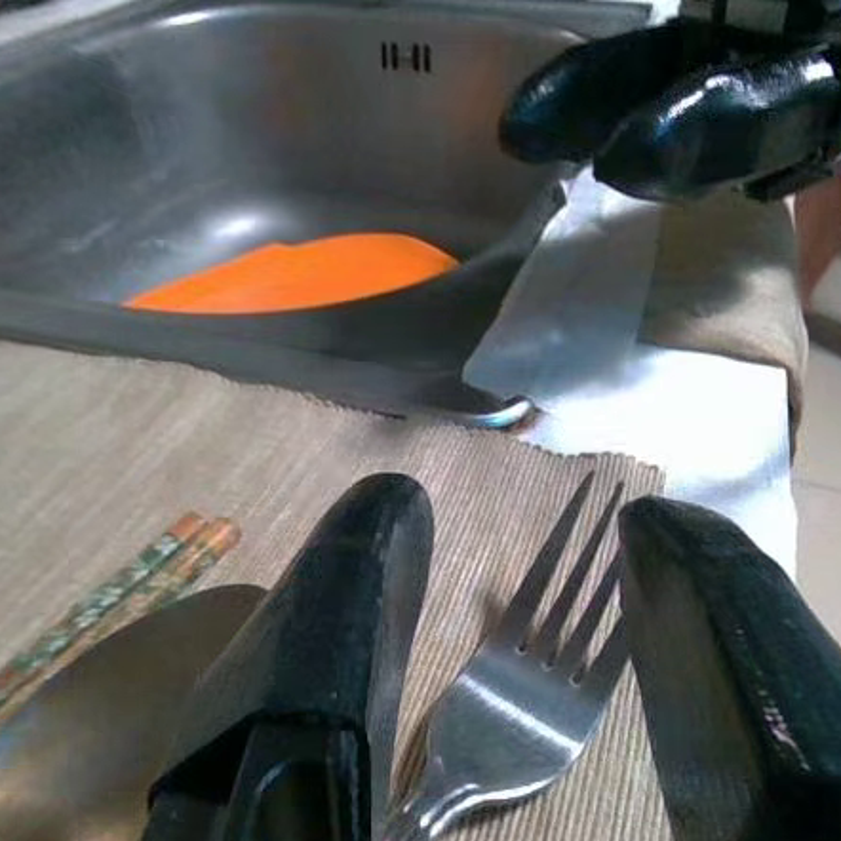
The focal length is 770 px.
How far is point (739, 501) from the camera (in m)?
0.189
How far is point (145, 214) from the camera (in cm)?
60.1
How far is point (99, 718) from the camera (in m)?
0.140
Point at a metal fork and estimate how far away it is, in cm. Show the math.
Position in the image: (522, 712)
Edge pixels: (466, 668), (585, 746)
Size in the image = sqrt((585 - 466)**2 + (746 - 668)**2) = 142 px
Actual size ~ 2.6 cm
Depth = focal length * actual size / size in the image = 770 * 2.6 / 142 = 14.1 cm
